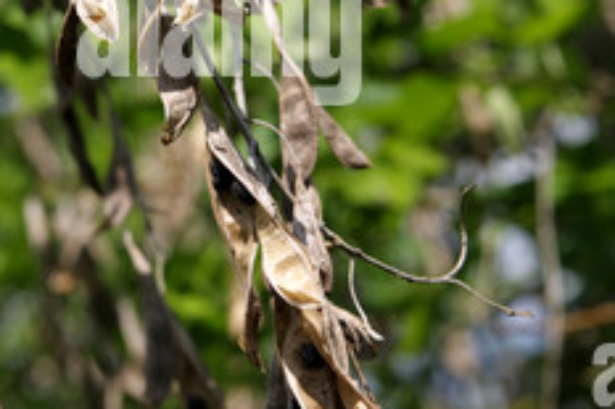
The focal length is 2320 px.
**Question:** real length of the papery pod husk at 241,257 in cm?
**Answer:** 4.3 centimeters.

